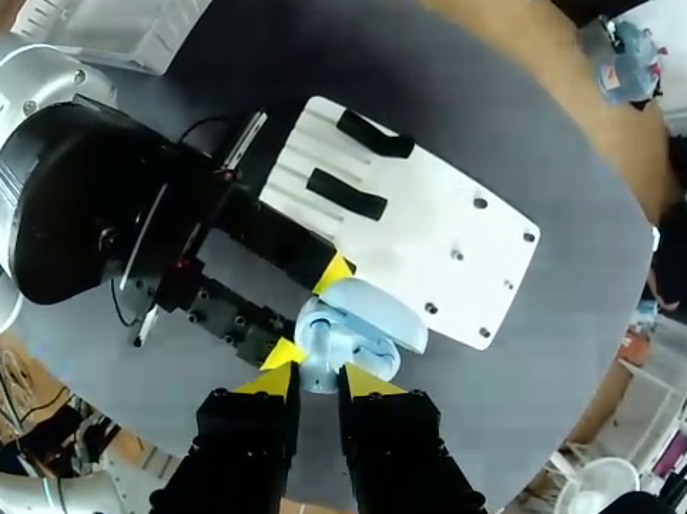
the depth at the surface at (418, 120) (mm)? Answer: 281 millimeters or so.
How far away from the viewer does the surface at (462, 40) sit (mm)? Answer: Approximately 273 millimeters.
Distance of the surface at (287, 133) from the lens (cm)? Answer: The camera is 27 centimeters from the surface at (287, 133).
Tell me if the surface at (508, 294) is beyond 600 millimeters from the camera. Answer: No
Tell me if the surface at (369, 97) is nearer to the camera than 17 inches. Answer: Yes
